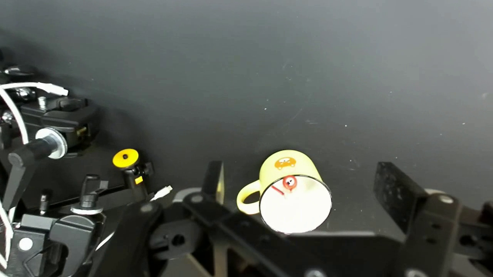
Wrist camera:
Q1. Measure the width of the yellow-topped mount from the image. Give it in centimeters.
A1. It measures about 3.5 centimeters.

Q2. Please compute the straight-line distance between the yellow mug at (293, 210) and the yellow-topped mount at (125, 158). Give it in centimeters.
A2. Looks like 23.7 centimeters.

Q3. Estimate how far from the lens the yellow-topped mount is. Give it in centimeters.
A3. The depth is 38.6 centimeters.

